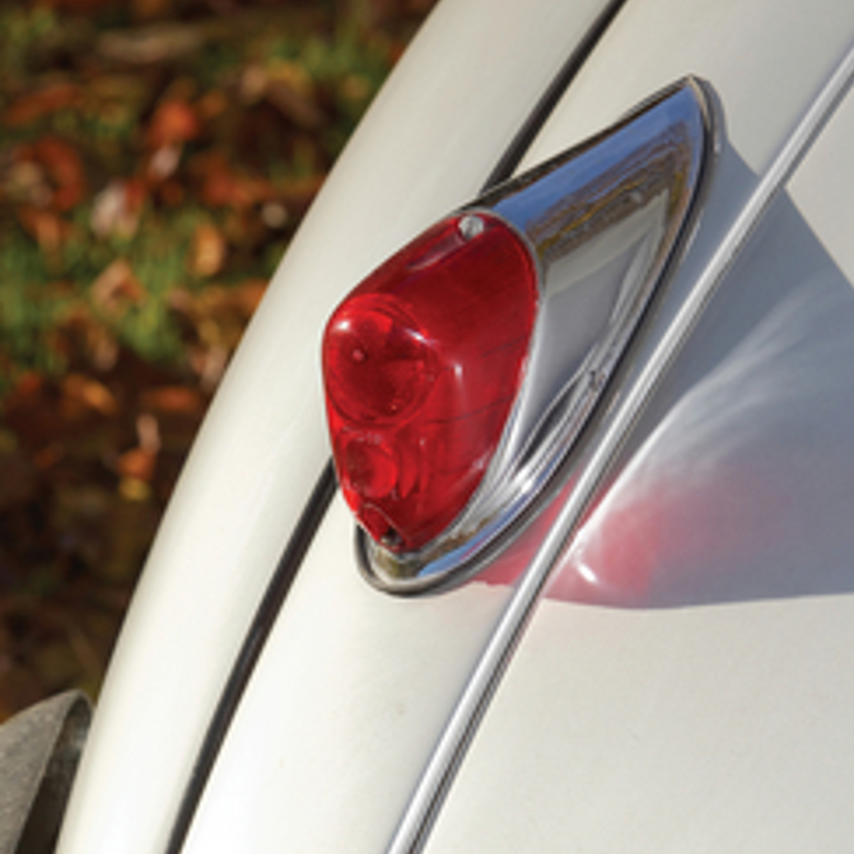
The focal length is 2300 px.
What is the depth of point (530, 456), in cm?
67.9
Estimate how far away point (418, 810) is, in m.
0.675
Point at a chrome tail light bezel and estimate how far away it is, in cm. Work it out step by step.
Pixel: (579, 316)
Endpoints: (435, 589), (687, 78)
Size in the image = √((687 - 435)² + (589 - 78)²) = 570 px
Physical size ≈ 16.8 cm
Depth = focal length · physical size / size in the image = 2300 · 16.8 / 570 = 67.8 cm
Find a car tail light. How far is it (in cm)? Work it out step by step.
Pixel: (502, 341)
Endpoints: (362, 565), (691, 78)
Size in the image = √((691 - 362)² + (565 - 78)²) = 588 px
Physical size ≈ 17.3 cm
Depth = focal length · physical size / size in the image = 2300 · 17.3 / 588 = 67.7 cm
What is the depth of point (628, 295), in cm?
68.0
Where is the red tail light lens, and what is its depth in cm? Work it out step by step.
Pixel: (428, 376)
Endpoints: (376, 540), (477, 215)
Size in the image = √((477 - 376)² + (540 - 215)²) = 340 px
Physical size ≈ 10.1 cm
Depth = focal length · physical size / size in the image = 2300 · 10.1 / 340 = 68.3 cm
